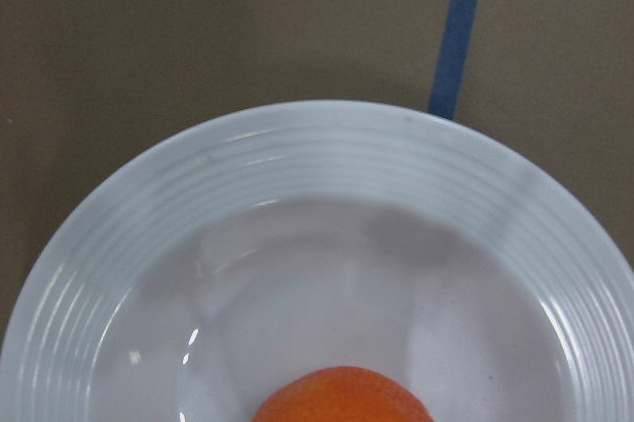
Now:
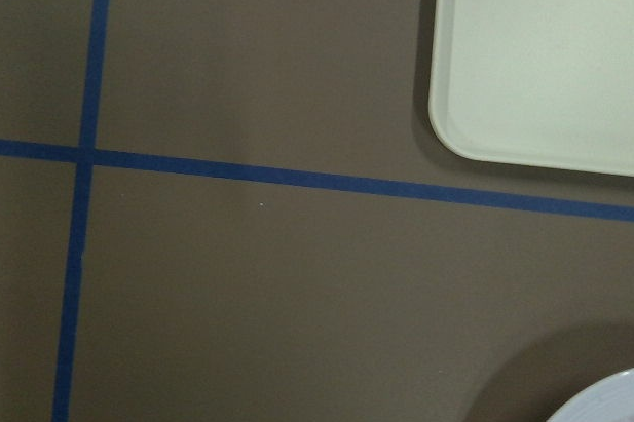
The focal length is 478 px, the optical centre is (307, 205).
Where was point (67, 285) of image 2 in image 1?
out of view
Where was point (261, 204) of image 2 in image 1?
out of view
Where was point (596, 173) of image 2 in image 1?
out of view
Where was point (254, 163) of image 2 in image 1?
out of view
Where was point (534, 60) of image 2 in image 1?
out of view
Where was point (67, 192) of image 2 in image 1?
out of view
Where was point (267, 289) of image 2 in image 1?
out of view
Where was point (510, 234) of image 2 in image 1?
out of view
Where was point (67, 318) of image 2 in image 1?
out of view
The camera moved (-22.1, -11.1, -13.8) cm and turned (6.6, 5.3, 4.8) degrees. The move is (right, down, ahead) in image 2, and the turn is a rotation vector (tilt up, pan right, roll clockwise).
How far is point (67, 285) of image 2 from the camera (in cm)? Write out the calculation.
Match in image 1: out of view, so can't triangulate
Depth ≈ 29.8 cm
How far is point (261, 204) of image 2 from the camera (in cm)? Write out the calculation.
Match in image 1: out of view, so can't triangulate
Depth ≈ 30.8 cm
